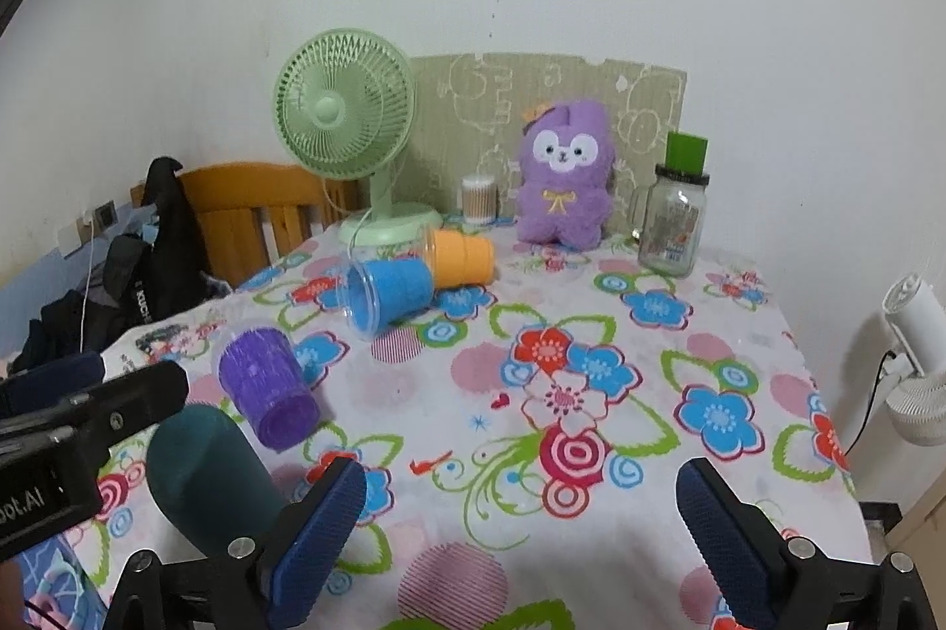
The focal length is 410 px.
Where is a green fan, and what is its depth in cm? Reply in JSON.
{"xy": [345, 90], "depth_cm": 39.6}
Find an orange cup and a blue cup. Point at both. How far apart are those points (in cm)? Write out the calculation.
Orange cup: at (459, 259), depth ≈ 41.9 cm
Blue cup: at (385, 292), depth ≈ 35.0 cm
Gap across the image ≈ 7.1 cm
Depth gap = 41.9 - 35.0 = 6.9 cm
Distance = √(gap across the image² + depth gap²) = √(7.1² + 6.9²) = 9.9 cm
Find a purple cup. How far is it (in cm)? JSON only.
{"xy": [261, 375], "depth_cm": 23.9}
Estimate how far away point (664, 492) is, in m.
0.244
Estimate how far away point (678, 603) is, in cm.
18.1
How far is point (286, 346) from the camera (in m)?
0.271
